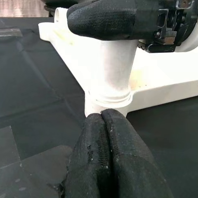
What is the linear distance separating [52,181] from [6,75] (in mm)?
198

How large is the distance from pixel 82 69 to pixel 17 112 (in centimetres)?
10.7

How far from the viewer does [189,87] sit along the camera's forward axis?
23.7 centimetres

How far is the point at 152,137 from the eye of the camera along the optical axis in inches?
7.76

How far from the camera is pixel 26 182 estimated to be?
138mm

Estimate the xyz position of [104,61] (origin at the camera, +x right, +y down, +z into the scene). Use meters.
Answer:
(0.005, -0.035, 0.157)

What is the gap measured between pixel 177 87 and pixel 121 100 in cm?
9.4

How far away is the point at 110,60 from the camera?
0.153m

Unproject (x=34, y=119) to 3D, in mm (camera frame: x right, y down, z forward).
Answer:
(-77, 24, 197)

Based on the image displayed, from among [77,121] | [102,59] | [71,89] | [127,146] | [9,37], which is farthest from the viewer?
[9,37]

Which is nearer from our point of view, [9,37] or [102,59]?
[102,59]

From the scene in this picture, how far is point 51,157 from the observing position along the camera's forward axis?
16.0 centimetres

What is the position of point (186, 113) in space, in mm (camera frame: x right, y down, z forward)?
(125, 21, 241)

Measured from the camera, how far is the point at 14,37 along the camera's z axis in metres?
0.399

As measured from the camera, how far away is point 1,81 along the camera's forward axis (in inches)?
9.91

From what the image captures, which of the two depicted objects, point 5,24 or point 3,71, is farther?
point 5,24

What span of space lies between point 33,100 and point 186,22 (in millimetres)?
192

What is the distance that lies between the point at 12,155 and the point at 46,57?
0.225m

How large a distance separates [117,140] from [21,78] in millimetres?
243

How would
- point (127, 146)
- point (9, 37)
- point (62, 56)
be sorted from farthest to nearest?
point (9, 37) → point (62, 56) → point (127, 146)

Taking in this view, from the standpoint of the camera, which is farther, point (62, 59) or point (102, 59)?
point (62, 59)

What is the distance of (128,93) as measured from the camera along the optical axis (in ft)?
0.585

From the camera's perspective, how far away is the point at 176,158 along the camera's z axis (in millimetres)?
179
